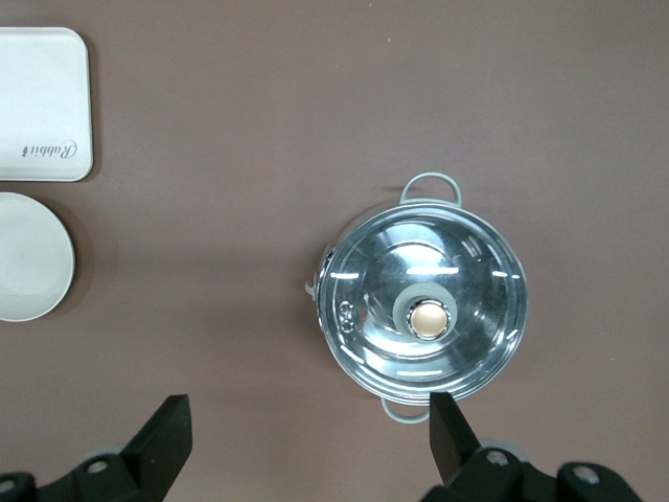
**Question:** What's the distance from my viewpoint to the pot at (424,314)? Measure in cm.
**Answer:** Looking through the camera, the pot at (424,314) is about 43.7 cm away.

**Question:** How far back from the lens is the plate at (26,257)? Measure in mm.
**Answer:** Along the camera's viewing axis, the plate at (26,257) is 633 mm out.

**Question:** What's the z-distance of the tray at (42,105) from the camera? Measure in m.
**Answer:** The tray at (42,105) lies at roughly 0.606 m from the camera.

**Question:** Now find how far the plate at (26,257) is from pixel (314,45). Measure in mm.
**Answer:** In the real scene, pixel (314,45) and the plate at (26,257) are separated by 553 mm, point to point.

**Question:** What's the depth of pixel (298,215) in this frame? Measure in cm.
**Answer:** The depth of pixel (298,215) is 60.3 cm.

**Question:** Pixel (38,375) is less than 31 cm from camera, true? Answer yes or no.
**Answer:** no

